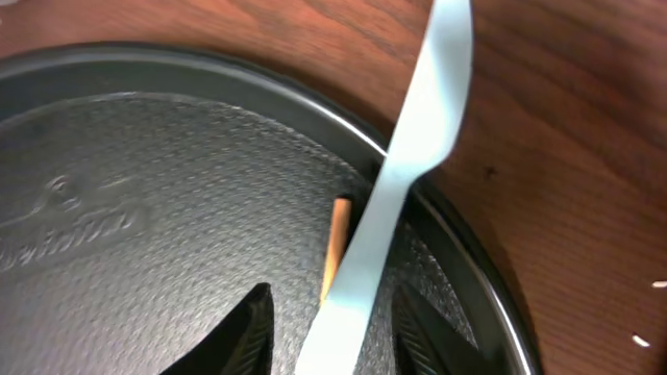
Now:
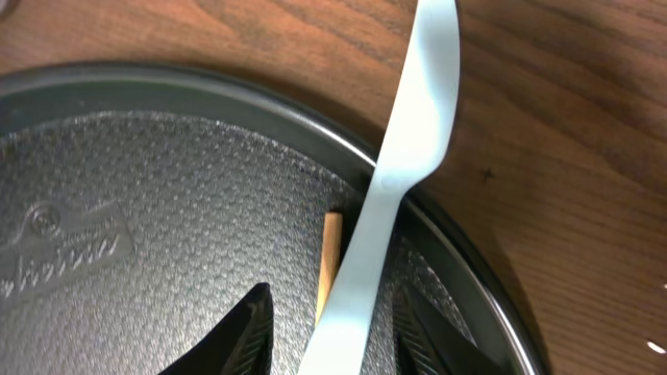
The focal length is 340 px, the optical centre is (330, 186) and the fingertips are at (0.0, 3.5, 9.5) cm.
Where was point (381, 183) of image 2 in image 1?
[391, 172]
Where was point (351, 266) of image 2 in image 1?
[358, 248]
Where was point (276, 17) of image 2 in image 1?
[297, 9]
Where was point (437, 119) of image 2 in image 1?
[446, 115]
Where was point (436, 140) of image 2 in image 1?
[445, 132]
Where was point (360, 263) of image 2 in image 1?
[366, 248]
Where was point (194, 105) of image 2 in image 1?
[213, 90]
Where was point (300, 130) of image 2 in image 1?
[315, 118]
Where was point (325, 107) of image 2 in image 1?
[340, 98]
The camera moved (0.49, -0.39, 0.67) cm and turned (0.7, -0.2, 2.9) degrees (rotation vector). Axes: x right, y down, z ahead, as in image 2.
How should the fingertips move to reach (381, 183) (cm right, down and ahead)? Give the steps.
Match in image 1: (391, 172)
Lens distortion: small
Without the rotation = (391, 172) rotated by (-0.7, 0.2, -2.9) degrees = (392, 173)
Shift in x = 392 - 381 = 11 px
Pixels from centre = 392 - 330 = 62 px
Depth = (focal length * move right - pixels from centre * move ahead) / shift = (340 * 0.49 - 62 * 0.67) / 11 = (166.6 - 41.54) / 11 = 125.06 / 11 = 11.4 cm
Right of the camera = (x - centre x) * depth / focal length = (381 - 330) * 11.4 / 340 = 1.7 cm
Down from the camera = (y - centre y) * depth / focal length = (183 - 186) * 11.4 / 340 = -0.1 cm
From the fingertips = (right, down, depth) - fingertips = (1.7, -0.1, 11.4) - (0.0, 3.5, 9.5) = (1.7, -3.6, 1.9) cm
Would the fingertips close on that exact spot? no
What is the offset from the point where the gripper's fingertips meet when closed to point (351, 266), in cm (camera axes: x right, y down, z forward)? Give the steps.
Match in image 1: (358, 248)
Lens distortion: small
Without the rotation = (358, 248) rotated by (-0.7, 0.2, -2.9) degrees = (362, 251)
Shift in y = 251 - 266 = -15 px
Pixels from centre = 251 - 186 = 65 px
Depth = (focal length * move down - pixels from centre * move ahead) / shift = (340 * (-0.39) - 65 * 0.67) / (-15) = (-132.6 - 43.55) / (-15) = -176.15 / (-15) = 11.7 cm
Right of the camera = (x - centre x) * depth / focal length = (351 - 330) * 11.7 / 340 = 0.7 cm
Down from the camera = (y - centre y) * depth / focal length = (266 - 186) * 11.7 / 340 = 2.8 cm
From the fingertips = (right, down, depth) - fingertips = (0.7, 2.8, 11.7) - (0.0, 3.5, 9.5) = (0.7, -0.7, 2.2) cm
Would the fingertips close on that exact spot? no
